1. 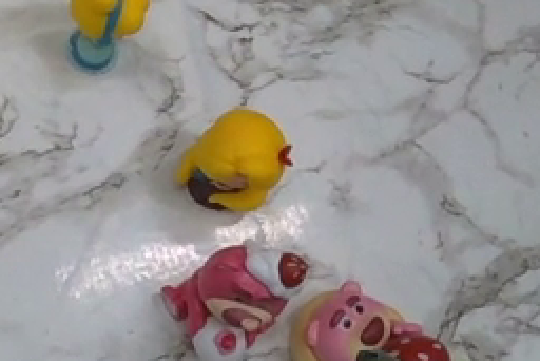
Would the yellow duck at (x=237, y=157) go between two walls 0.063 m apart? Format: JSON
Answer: {"value": true}
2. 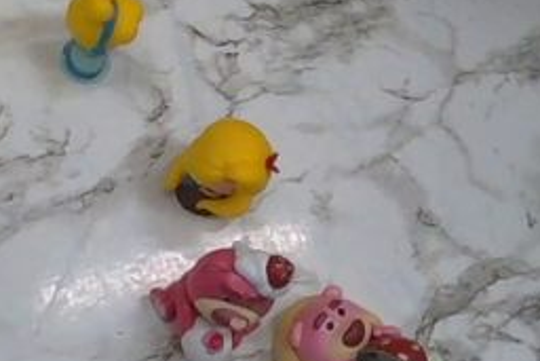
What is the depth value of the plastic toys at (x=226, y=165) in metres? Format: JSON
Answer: {"value_m": 0.345}
